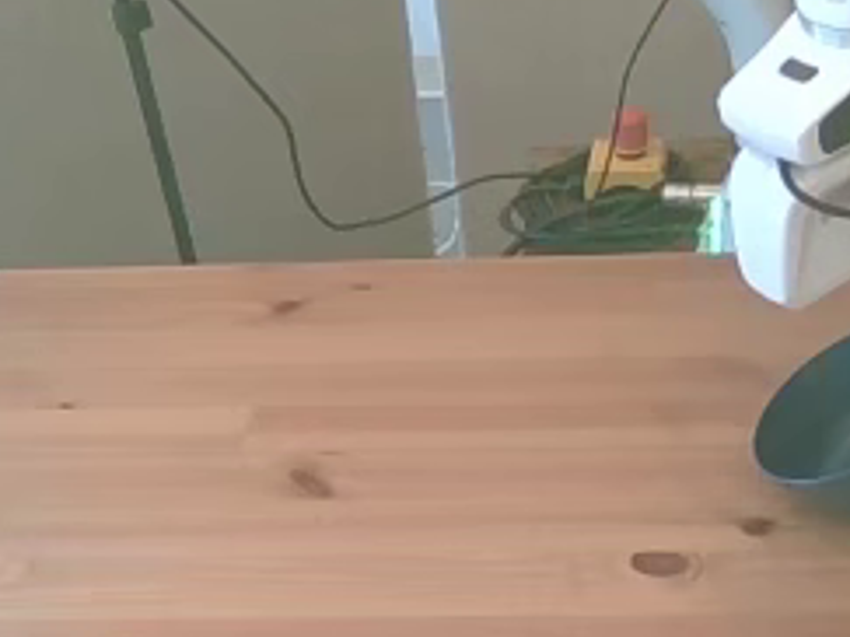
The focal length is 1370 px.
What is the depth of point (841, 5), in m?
0.590
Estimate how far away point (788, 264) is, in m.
0.631
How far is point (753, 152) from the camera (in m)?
0.631
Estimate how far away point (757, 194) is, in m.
0.624
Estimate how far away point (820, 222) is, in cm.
63.5
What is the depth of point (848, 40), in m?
0.597
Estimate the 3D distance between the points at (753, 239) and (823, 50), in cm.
9.1
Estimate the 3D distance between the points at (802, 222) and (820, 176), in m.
0.024
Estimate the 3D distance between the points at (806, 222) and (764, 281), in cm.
3.6
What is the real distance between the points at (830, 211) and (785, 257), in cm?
3.2
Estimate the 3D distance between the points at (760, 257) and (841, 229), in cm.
4.1
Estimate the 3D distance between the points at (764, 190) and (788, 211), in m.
0.016
